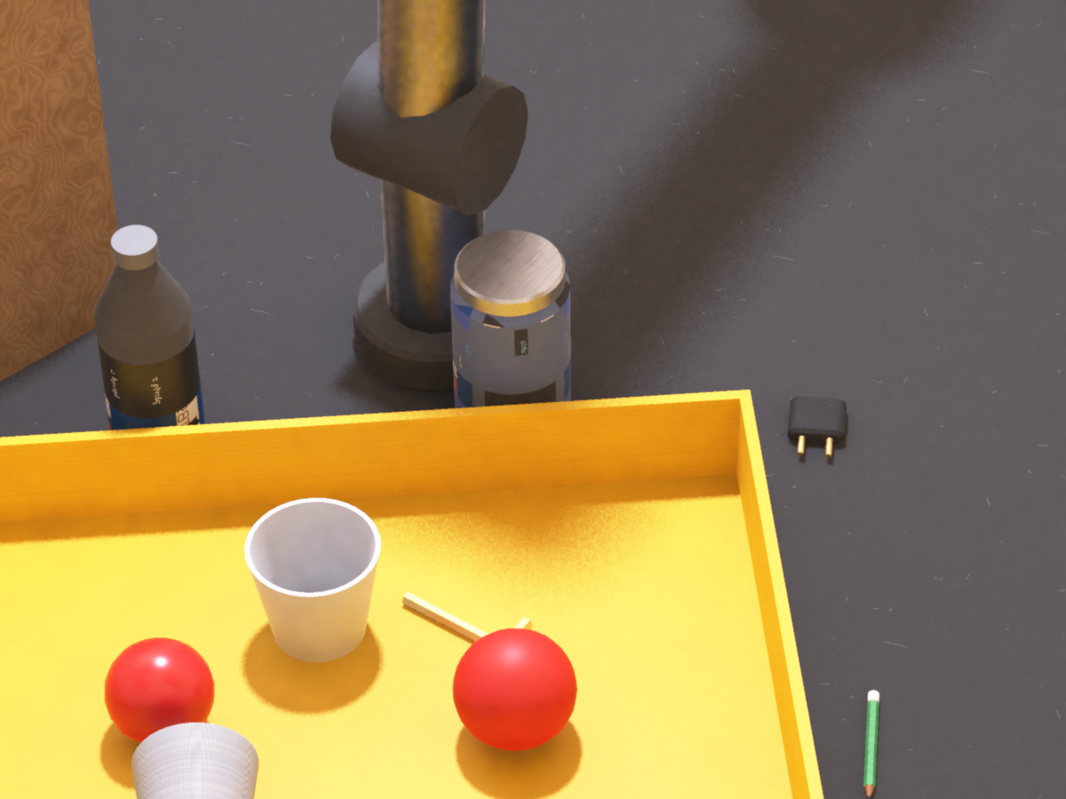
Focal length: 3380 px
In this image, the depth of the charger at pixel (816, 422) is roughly two hundred thirty-four centimetres.
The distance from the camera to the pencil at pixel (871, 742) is two hundred fourteen centimetres.
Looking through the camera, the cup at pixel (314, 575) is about two hundred twenty-three centimetres away.
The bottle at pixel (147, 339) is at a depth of two hundred twenty-two centimetres.
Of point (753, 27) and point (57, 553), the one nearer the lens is point (57, 553).
